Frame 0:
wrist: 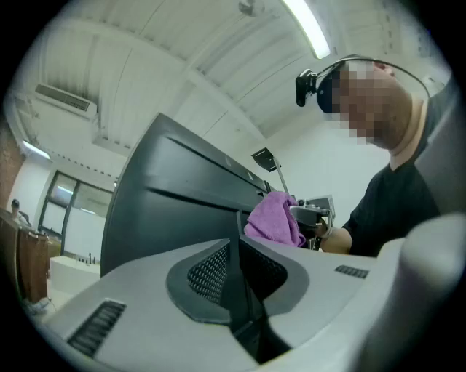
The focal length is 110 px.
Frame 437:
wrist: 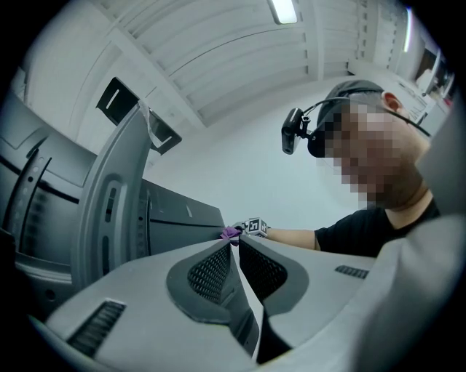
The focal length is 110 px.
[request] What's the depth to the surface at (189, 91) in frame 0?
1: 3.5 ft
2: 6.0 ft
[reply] 1
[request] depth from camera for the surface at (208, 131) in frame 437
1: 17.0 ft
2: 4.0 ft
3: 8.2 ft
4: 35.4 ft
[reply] 2
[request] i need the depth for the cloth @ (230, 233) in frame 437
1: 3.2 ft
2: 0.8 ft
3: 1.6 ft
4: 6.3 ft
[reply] 3
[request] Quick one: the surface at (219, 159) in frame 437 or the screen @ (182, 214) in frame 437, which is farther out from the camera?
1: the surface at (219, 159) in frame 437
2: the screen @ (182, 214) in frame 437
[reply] 1
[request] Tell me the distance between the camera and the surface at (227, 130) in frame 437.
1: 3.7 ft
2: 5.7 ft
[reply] 1
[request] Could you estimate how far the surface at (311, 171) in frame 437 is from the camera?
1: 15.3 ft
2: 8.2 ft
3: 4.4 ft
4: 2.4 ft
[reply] 4
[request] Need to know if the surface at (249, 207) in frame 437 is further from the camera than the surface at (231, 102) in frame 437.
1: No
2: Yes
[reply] 1
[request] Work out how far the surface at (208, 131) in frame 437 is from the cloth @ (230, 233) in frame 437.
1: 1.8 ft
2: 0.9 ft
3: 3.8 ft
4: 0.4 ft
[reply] 3
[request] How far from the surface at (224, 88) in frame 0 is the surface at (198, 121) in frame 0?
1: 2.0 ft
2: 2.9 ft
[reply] 1
